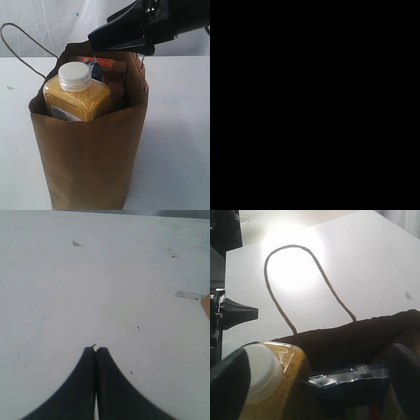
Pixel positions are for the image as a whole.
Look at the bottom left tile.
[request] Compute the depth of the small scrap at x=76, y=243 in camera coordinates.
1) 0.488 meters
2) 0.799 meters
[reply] 1)
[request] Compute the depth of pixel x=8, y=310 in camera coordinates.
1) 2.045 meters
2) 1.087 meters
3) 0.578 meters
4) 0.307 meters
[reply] 4)
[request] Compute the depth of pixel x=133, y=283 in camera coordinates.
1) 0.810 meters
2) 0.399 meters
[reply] 2)
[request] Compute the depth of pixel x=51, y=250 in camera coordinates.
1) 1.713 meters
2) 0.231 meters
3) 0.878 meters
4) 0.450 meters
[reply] 4)
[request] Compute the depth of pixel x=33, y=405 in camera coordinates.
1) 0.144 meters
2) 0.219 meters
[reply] 2)
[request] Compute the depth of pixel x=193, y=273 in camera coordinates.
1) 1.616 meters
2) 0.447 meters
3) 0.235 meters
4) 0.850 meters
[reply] 2)
